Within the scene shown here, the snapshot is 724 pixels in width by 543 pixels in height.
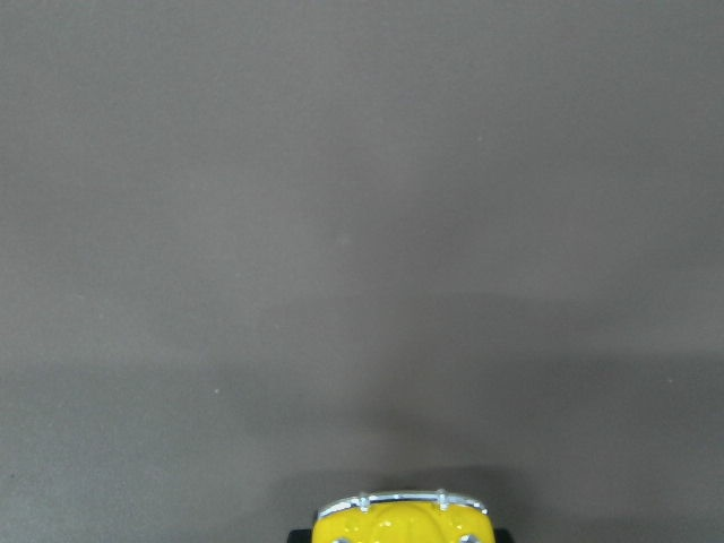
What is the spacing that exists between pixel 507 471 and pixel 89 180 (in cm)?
16.4

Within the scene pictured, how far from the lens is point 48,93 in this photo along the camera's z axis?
0.144m

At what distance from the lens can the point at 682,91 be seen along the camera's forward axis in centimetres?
15.5

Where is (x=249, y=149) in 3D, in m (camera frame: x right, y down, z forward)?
(-0.032, -0.036, 0.151)

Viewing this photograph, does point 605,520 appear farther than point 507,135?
Yes

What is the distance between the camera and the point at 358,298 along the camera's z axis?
0.164 meters

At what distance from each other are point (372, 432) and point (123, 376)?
0.270ft

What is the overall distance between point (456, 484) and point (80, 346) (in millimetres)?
132

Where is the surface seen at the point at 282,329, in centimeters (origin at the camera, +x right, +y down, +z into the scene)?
(-2.5, 1.8, 16.5)

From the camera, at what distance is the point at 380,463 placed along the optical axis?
18.0cm

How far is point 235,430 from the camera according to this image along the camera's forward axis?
0.568 feet

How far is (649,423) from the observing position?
183mm

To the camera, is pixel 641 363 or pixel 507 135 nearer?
pixel 507 135

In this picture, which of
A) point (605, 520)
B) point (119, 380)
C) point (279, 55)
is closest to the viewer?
point (279, 55)

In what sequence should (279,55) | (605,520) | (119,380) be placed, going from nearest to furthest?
1. (279,55)
2. (119,380)
3. (605,520)

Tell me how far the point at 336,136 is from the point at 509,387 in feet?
0.325

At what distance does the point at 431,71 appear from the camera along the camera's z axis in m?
0.149

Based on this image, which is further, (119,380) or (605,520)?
(605,520)

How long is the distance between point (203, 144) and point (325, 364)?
3.03 inches

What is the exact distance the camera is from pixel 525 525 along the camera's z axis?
191 mm

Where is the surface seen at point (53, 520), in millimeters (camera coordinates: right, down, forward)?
(-105, 84, 177)

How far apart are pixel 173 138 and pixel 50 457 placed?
11.2cm

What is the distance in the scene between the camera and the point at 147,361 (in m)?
0.165
